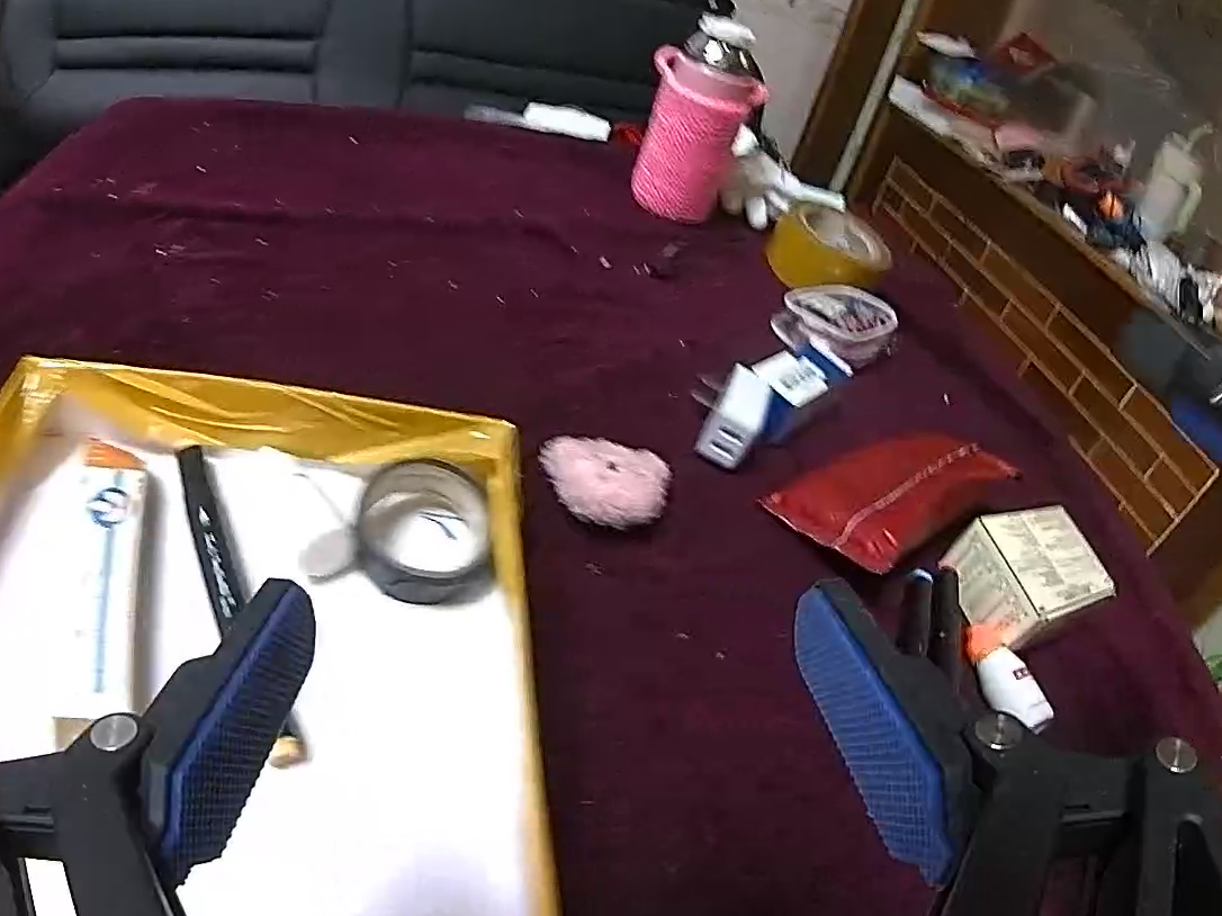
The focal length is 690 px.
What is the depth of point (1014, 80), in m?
1.090
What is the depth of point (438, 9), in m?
1.282
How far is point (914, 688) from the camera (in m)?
0.077
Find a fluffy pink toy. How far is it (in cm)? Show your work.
Pixel: (612, 485)
Edges: (544, 468), (665, 497)
Size in the image = sqrt((665 - 544)^2 + (497 - 468)^2) = 124 px
Actual size: about 5.5 cm
Distance = focal length * actual size / size in the image = 690 * 5.5 / 124 = 30.6 cm
